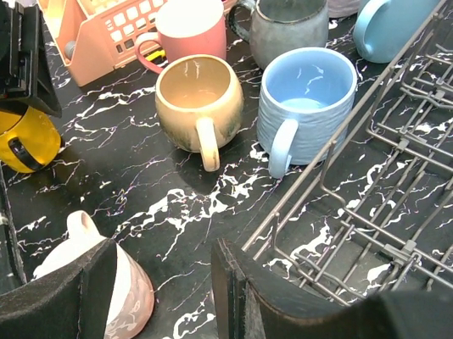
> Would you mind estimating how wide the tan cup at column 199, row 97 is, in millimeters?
108 mm
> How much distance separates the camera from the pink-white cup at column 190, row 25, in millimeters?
383 mm
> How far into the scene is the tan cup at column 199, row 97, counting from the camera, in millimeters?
408 mm
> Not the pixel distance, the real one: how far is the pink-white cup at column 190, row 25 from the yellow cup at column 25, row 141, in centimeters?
24 cm
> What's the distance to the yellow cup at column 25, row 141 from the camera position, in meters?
0.41 m
